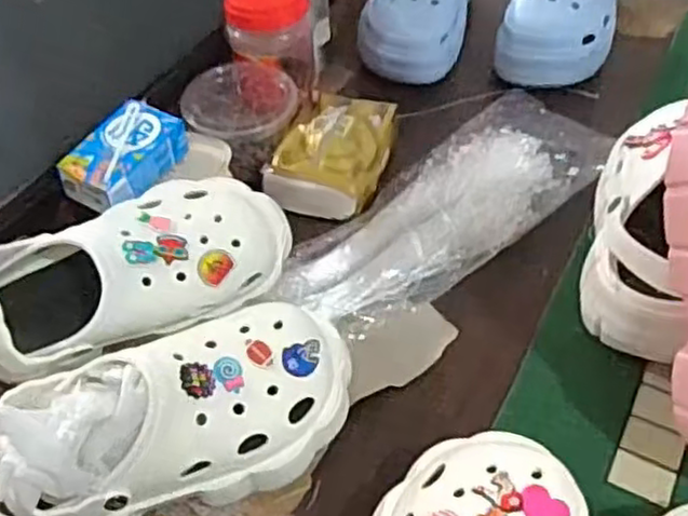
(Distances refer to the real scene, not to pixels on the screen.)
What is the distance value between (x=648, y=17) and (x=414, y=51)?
0.305m

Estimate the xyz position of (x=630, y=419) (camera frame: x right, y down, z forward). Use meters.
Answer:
(0.210, 0.120, 0.593)

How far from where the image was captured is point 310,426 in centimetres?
52.3

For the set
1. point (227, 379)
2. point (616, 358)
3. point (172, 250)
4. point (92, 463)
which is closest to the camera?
point (92, 463)

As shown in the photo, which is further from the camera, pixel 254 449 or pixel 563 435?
pixel 563 435

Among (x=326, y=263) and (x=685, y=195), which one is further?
(x=326, y=263)

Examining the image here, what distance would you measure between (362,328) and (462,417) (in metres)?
0.102

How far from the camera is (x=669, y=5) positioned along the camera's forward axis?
37.31 inches

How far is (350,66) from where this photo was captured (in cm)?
89.0

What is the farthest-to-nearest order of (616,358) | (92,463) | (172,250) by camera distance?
(616,358) > (172,250) > (92,463)

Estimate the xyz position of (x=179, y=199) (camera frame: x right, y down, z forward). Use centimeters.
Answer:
(-13.0, -4.7, 58.3)

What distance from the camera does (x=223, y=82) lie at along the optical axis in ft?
2.436

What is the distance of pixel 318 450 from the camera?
54.3 centimetres

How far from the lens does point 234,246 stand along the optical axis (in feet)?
1.835

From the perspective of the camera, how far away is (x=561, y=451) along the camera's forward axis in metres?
0.569

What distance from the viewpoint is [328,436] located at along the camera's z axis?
55.0cm

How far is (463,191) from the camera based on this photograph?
0.705 meters

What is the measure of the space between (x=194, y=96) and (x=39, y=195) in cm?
18.6

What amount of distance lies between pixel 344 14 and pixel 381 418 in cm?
57.9

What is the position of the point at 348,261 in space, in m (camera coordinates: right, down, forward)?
(0.003, 0.003, 0.653)

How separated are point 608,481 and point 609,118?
0.474m

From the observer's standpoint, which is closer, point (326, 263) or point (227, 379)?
point (227, 379)

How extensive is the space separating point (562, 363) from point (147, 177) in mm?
377
